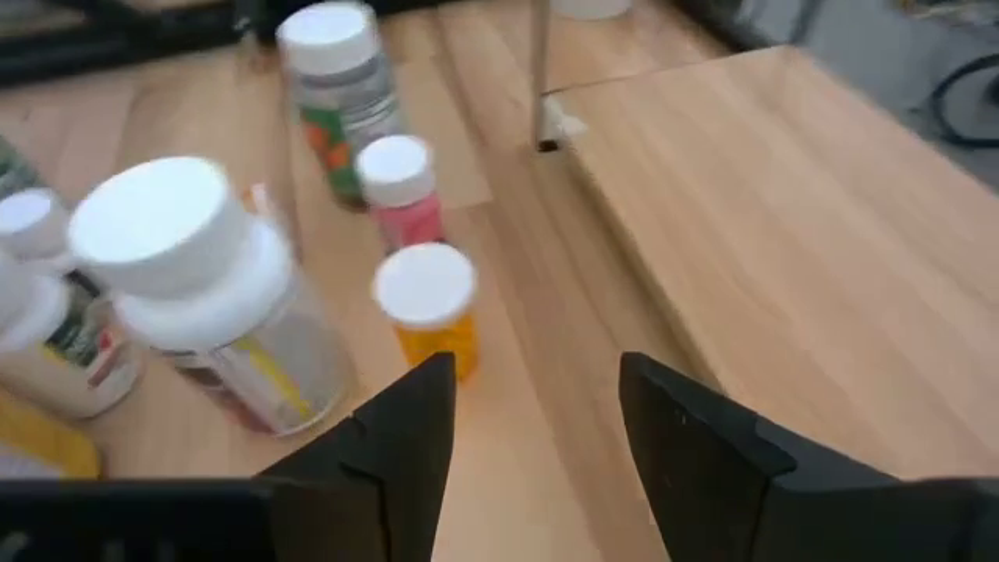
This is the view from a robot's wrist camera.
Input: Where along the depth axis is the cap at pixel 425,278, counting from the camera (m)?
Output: 0.227 meters
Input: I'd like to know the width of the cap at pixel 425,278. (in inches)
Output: 1.8 inches
